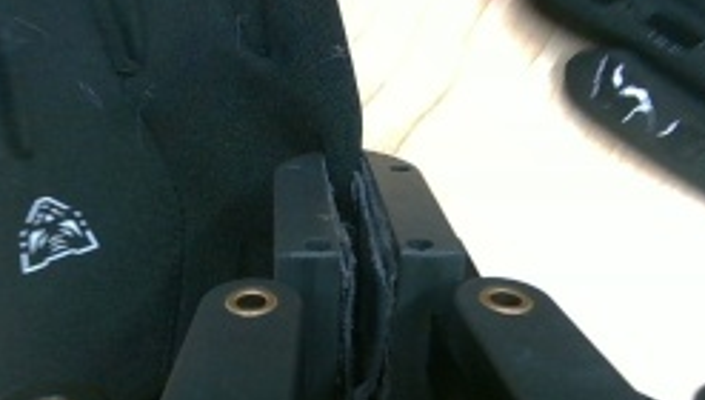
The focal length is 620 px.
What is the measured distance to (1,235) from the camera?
118 millimetres

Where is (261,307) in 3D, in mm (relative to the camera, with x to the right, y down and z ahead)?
(-12, 14, 80)

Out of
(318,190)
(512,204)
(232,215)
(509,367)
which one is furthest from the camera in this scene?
(512,204)

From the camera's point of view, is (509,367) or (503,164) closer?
(509,367)

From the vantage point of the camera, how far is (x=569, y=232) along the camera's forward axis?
15.6cm

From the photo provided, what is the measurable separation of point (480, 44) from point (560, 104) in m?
0.03

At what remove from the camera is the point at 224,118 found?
0.14 metres

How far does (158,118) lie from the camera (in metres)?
0.14

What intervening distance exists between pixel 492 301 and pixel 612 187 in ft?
0.32

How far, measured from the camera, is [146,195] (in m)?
0.13

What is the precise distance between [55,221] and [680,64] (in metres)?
0.15

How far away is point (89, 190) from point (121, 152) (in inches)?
0.48

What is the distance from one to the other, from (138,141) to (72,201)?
2.2 centimetres

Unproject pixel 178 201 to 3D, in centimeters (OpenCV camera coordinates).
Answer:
(-3.8, 0.0, 13.3)

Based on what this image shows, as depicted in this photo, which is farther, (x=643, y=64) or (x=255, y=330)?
(x=643, y=64)

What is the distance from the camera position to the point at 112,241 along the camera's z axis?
123mm

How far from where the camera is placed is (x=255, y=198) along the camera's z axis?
13.1 cm

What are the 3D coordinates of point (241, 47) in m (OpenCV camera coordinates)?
(-0.026, -0.036, 0.145)

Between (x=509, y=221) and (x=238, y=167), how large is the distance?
6.7 centimetres

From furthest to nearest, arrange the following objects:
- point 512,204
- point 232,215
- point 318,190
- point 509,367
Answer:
point 512,204 → point 232,215 → point 318,190 → point 509,367

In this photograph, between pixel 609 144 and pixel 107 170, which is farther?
pixel 609 144

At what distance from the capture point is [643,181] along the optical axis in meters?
0.17

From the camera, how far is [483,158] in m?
0.16
